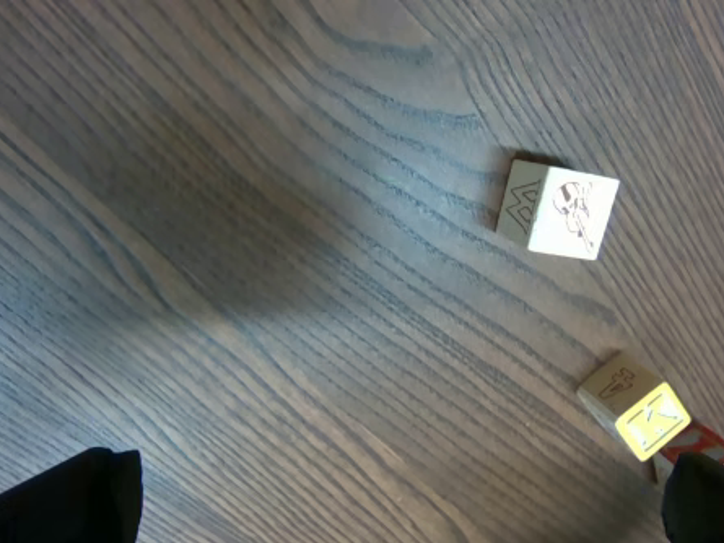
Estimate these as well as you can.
> TCP to the cream cube at (555, 210), side/vertical/depth components in centimeters?
Right: 6.3 cm, up: 1.5 cm, forward: 11.3 cm
